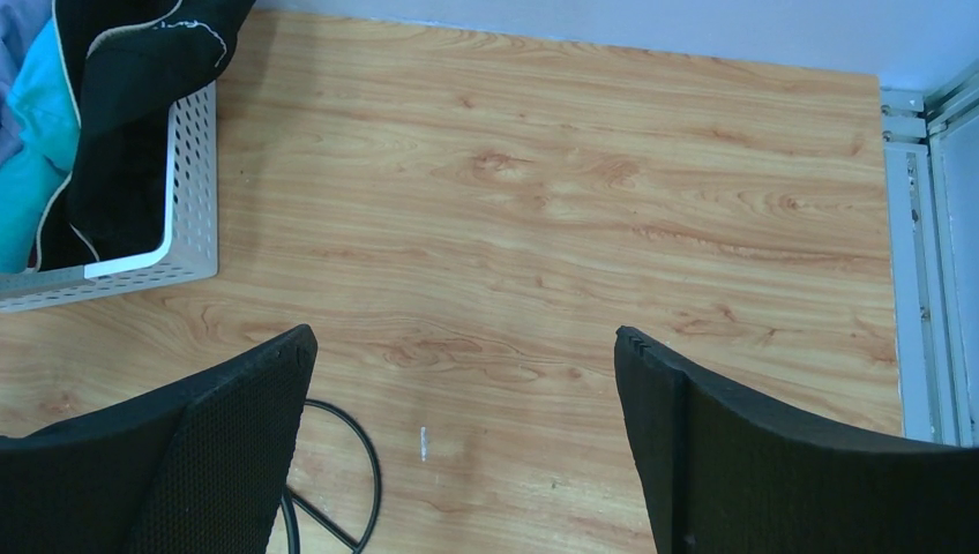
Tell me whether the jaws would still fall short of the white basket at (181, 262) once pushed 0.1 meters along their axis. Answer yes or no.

yes

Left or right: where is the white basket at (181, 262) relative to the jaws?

left

